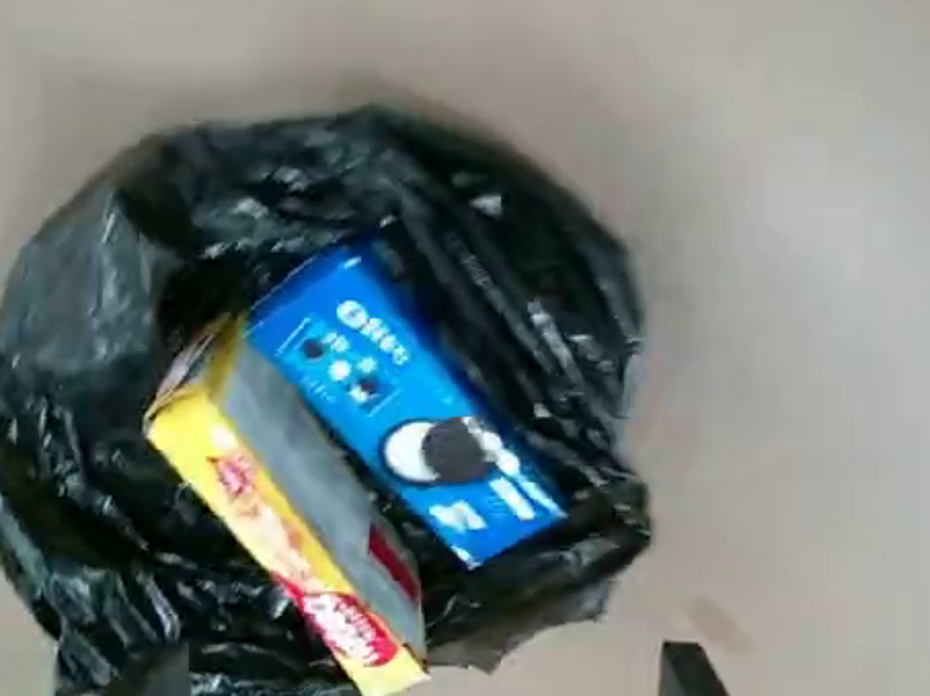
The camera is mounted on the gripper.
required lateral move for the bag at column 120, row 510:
left
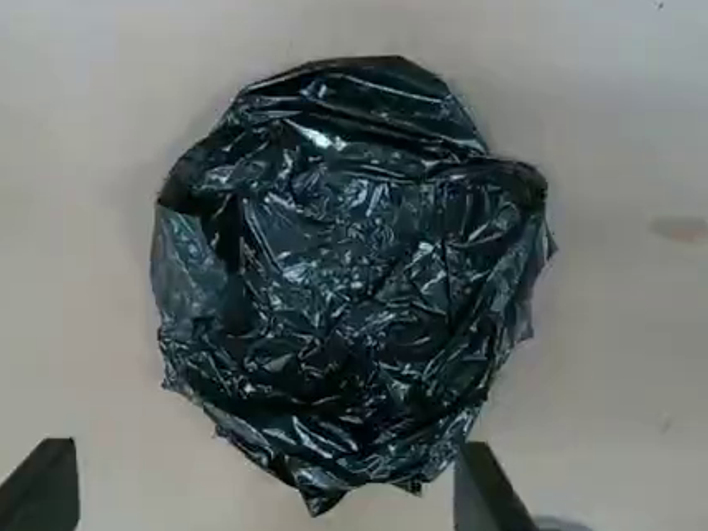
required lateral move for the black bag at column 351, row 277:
right
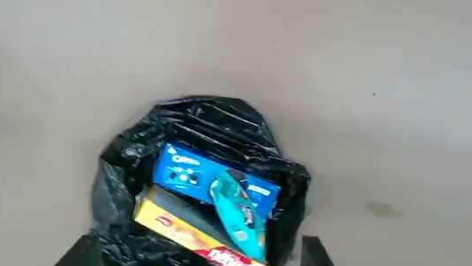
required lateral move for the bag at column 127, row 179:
left
